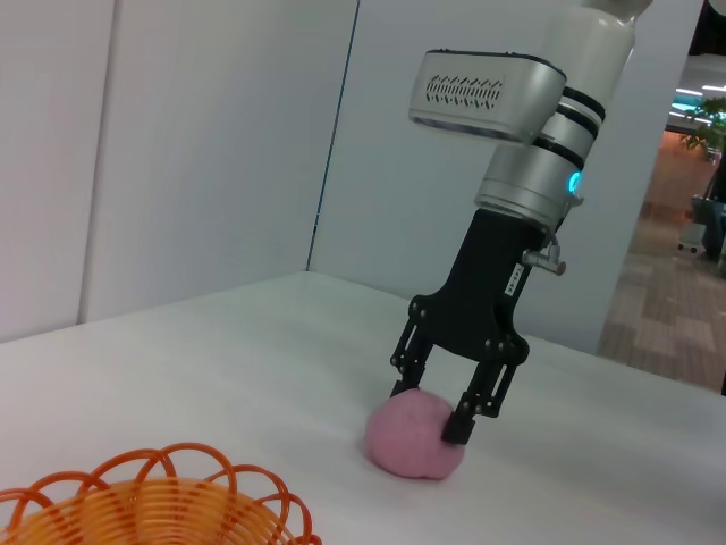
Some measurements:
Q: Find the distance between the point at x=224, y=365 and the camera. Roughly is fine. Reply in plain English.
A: 55 centimeters.
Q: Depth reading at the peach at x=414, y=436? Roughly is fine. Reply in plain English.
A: Looks like 42 centimeters.
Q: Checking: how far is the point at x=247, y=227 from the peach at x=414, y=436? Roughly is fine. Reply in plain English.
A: It's about 40 centimeters.
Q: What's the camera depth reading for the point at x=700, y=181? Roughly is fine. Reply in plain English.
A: Maybe 443 centimeters.
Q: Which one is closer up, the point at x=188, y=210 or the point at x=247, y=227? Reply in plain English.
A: The point at x=188, y=210 is closest.
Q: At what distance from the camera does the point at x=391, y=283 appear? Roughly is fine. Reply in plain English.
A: 88 centimeters or so.
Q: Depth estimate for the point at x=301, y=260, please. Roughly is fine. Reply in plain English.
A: Approximately 89 centimeters.
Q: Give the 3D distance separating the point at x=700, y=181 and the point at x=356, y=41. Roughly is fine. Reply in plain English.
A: Around 421 centimeters, point to point.
